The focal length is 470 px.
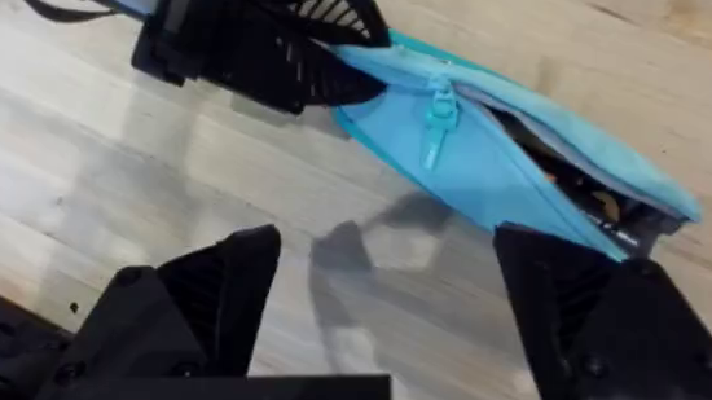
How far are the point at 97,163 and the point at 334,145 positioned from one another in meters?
0.187

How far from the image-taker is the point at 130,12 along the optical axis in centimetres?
21.5

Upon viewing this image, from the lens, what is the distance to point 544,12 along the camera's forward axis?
327 millimetres

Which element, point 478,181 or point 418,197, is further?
point 418,197

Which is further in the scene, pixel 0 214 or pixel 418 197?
pixel 0 214

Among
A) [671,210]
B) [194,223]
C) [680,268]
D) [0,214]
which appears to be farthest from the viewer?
[0,214]

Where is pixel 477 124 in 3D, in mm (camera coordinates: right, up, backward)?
(66, 41, -256)

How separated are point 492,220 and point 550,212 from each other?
38mm

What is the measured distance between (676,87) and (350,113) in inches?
8.79

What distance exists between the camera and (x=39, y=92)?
39.0 centimetres

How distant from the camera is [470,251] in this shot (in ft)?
1.086

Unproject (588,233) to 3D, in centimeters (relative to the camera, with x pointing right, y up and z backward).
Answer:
(12.2, -1.8, -24.1)

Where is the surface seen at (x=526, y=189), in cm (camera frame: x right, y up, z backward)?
(9.4, 0.6, -25.5)

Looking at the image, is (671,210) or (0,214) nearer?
(671,210)

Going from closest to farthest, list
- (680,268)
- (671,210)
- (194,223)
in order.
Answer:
1. (671,210)
2. (680,268)
3. (194,223)

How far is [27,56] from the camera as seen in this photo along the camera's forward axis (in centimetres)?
39.3

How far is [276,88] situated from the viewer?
0.803 feet

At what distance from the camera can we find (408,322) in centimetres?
33.7

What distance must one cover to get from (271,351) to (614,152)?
0.871ft

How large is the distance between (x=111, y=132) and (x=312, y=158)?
0.161 meters

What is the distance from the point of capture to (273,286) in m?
0.353

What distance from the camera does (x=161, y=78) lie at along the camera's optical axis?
0.221 m

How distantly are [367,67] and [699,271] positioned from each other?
259 mm
